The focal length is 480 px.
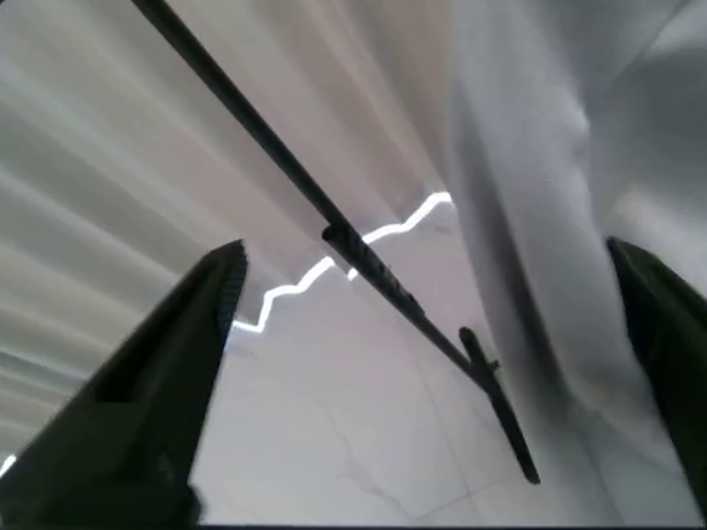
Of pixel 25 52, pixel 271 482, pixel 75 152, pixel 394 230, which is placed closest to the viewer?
pixel 25 52

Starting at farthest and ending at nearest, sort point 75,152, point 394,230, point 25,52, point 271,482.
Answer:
point 394,230 > point 271,482 > point 75,152 > point 25,52

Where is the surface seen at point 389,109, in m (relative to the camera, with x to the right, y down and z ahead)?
(0.096, -0.398, 1.210)

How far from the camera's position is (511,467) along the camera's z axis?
3.258 feet

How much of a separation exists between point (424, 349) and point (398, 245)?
1.256 feet

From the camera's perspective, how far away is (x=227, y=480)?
4.522 feet

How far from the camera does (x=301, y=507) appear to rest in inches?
48.05

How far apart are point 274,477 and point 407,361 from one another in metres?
0.484

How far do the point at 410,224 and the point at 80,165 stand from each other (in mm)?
901

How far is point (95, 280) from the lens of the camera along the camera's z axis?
132.5 centimetres

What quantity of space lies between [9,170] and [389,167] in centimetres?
89.8

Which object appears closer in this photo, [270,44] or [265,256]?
[270,44]

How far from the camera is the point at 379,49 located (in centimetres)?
109.3

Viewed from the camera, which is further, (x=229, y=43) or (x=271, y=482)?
(x=271, y=482)

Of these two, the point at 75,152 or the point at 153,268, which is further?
the point at 153,268

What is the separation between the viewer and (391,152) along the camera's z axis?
132.0 cm

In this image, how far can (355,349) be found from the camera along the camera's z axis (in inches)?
53.81

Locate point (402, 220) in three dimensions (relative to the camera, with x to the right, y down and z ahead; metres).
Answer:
(0.162, -0.144, 1.515)

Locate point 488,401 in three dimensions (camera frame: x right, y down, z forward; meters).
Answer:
(0.318, 0.320, 1.088)

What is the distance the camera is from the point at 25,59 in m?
0.921

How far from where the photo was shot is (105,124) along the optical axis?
3.497 ft

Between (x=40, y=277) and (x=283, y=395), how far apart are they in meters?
0.716

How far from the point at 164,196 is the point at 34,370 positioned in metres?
0.718
